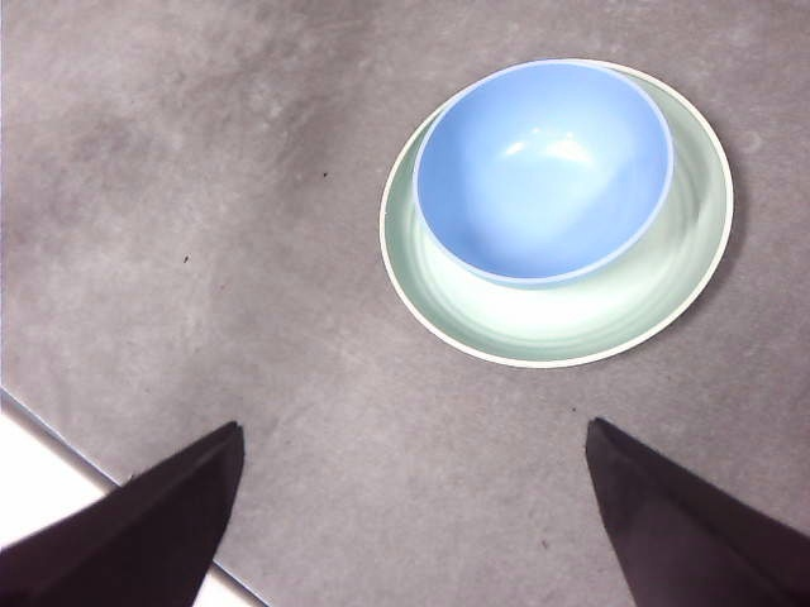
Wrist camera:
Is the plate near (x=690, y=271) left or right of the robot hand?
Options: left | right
right
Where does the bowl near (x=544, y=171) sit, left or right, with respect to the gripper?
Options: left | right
right
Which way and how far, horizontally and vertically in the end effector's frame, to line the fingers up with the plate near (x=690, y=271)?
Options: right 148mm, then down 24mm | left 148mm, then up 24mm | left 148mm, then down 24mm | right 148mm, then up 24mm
right 148mm, then down 24mm
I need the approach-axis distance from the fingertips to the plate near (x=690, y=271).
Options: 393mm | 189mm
189mm
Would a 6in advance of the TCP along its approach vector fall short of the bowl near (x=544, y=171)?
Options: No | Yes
Yes
